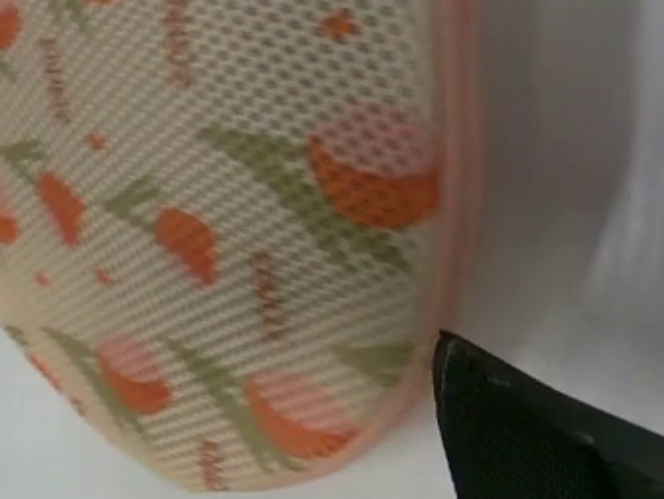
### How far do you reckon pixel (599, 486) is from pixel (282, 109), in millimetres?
89

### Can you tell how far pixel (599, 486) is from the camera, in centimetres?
9.2

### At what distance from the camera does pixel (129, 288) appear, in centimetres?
18.4

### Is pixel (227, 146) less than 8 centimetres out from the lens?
no

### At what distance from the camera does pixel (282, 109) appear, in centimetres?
15.1

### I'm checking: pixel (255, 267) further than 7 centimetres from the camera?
yes

